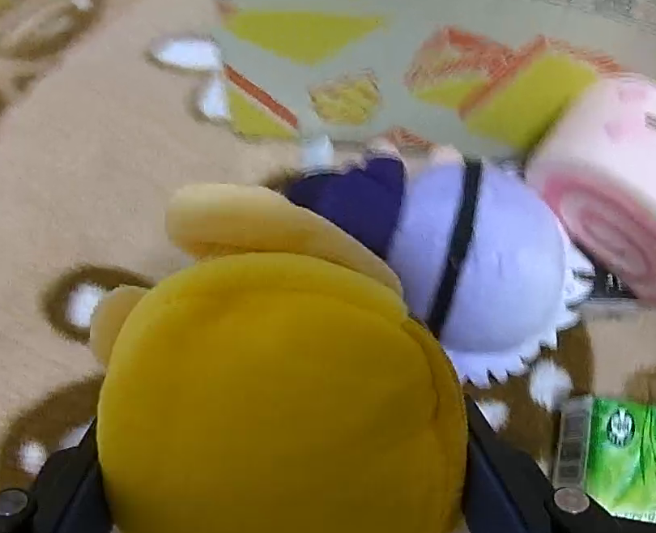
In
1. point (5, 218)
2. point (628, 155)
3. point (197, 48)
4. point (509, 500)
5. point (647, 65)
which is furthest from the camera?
point (197, 48)

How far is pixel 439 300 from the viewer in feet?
0.519

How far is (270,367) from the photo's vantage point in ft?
0.264

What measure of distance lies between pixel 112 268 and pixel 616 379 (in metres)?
0.211

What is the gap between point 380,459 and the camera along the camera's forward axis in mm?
82

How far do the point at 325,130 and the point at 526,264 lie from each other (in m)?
0.105

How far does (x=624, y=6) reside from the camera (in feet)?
0.446

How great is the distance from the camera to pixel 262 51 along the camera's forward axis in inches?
6.91

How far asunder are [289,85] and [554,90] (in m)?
0.107

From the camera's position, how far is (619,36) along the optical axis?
0.148 meters

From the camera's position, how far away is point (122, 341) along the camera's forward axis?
82mm

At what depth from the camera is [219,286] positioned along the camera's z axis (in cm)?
8.3

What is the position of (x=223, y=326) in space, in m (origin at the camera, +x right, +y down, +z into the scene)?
(-0.017, 0.010, 0.081)

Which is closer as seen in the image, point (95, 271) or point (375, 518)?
point (375, 518)

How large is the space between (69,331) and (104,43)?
0.187 m

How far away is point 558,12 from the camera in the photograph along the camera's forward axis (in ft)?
0.477

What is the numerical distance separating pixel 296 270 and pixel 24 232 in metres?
0.170

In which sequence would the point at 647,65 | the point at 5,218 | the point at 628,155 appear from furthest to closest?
the point at 5,218 > the point at 647,65 > the point at 628,155

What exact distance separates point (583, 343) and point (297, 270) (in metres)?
0.150

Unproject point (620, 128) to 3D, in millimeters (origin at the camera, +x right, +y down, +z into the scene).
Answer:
(97, -45, 140)

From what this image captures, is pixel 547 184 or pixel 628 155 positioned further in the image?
pixel 547 184

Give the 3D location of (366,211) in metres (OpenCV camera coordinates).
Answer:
(0.013, -0.019, 0.170)
